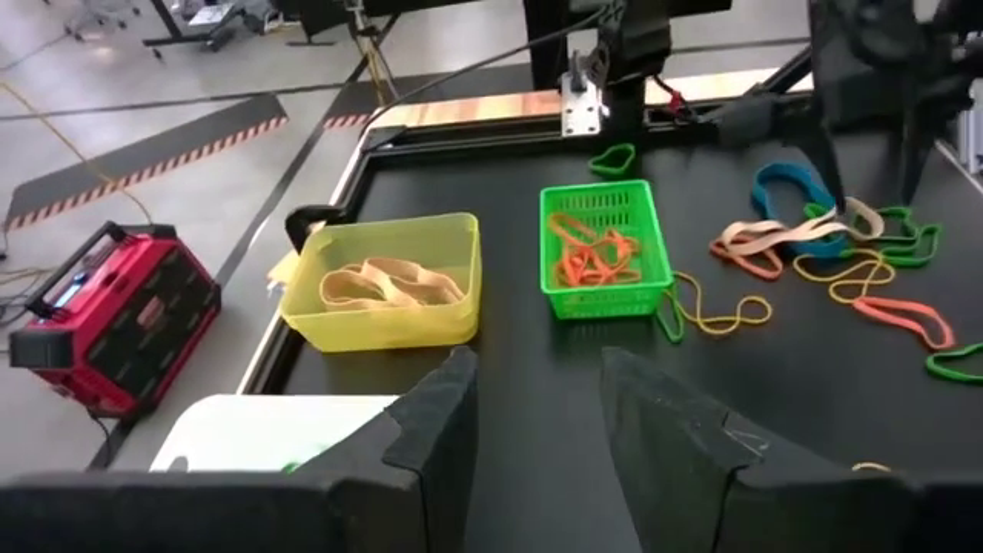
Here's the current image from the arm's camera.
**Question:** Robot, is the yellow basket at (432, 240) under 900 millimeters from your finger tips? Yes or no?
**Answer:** Yes.

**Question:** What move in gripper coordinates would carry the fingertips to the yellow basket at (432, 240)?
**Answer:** 80 millimeters left, 86 millimeters down, 419 millimeters forward.

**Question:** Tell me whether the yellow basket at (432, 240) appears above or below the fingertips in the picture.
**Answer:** Above.

